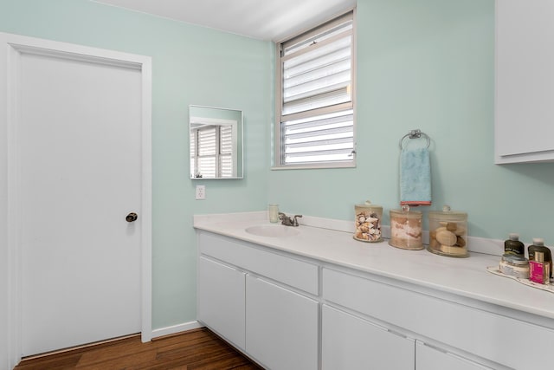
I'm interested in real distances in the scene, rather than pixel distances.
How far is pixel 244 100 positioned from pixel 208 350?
204 centimetres

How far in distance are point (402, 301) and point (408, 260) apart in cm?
26

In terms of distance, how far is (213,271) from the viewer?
2.40m

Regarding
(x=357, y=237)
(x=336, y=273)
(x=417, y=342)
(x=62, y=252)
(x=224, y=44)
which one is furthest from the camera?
(x=224, y=44)

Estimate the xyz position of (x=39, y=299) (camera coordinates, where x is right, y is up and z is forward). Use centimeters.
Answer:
(-165, -79, 219)

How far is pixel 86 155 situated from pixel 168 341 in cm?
152

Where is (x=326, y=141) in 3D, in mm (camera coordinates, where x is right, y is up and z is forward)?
(398, 346, 2514)

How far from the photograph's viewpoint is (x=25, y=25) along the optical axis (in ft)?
6.72

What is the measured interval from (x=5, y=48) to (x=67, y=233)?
1.26 meters

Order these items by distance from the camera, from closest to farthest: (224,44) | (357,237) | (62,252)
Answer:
(357,237), (62,252), (224,44)

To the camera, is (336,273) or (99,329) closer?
(336,273)

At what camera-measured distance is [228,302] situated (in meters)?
2.22

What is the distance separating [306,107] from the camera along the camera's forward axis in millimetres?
2656

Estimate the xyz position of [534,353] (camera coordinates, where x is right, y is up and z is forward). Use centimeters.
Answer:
(75, -49, 92)

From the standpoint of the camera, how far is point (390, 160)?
6.46 ft

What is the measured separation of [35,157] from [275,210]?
1779mm

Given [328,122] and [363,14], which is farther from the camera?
[328,122]

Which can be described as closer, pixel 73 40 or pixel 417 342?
pixel 417 342

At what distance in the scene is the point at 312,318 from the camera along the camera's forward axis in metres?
1.58

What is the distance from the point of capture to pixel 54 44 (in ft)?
6.93

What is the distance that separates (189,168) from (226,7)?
1.25 metres

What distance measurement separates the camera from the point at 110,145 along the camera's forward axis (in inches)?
93.4

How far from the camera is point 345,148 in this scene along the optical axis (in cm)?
237
